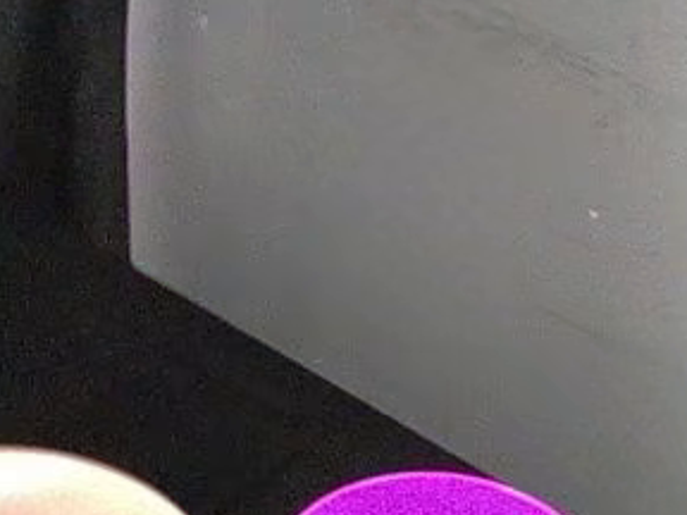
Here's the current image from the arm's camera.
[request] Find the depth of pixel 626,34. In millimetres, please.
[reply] approx. 667 millimetres
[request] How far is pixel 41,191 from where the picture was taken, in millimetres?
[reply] approx. 896 millimetres
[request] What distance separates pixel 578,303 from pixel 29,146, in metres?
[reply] approx. 0.520 metres
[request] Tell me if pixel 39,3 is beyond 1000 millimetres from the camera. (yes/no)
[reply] no
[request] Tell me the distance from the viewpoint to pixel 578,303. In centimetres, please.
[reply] approx. 74.1 centimetres
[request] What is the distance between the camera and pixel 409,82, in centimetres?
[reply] approx. 77.8 centimetres
